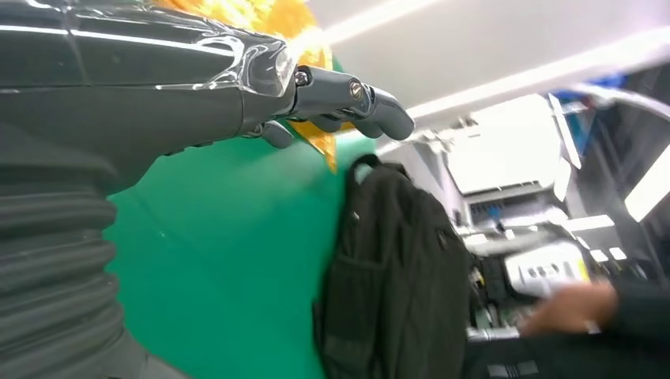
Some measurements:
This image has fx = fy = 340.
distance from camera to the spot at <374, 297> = 0.512 m
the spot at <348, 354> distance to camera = 0.476 m
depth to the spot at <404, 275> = 0.521 m
